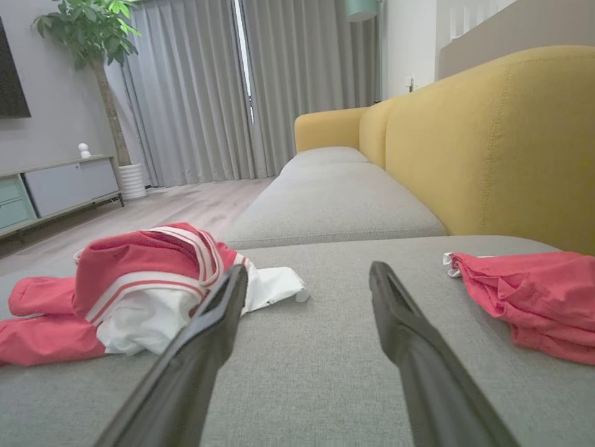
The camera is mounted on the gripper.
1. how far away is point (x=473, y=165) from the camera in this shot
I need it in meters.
0.634
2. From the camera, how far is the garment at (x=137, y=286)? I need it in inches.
10.8
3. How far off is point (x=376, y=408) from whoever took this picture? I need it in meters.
0.213
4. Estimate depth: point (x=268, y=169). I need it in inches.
155.9
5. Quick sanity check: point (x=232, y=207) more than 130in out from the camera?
no
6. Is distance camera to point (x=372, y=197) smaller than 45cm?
no
